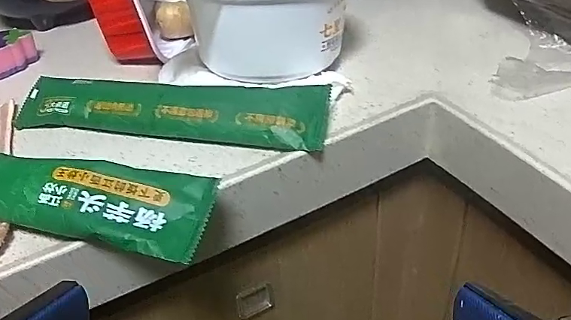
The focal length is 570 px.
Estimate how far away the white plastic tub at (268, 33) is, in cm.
42.8
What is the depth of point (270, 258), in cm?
42.0
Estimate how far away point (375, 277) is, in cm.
50.1
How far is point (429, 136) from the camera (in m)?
0.417
